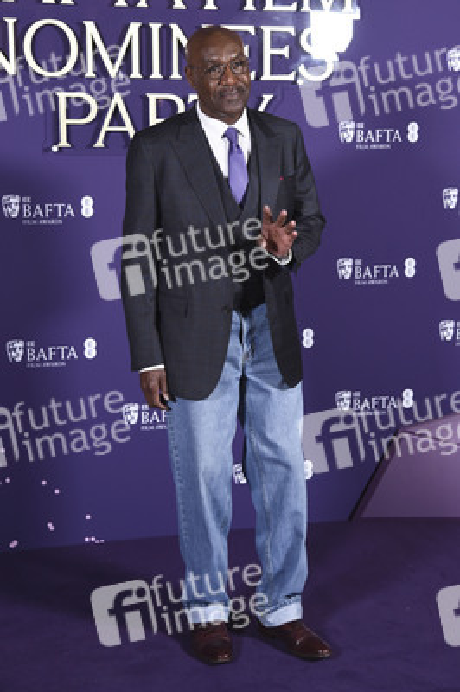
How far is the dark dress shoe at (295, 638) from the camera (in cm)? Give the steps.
Edge pixels: (258, 622), (327, 659)
True size across the view ≈ 24.0 cm
Apparent size = √((327 - 258)² + (659 - 622)²) = 78 px
Focal length ≈ 1050 px
Distance from the camera = focal length × true size / apparent size = 1050 × 24.0 / 78 = 323.1 cm
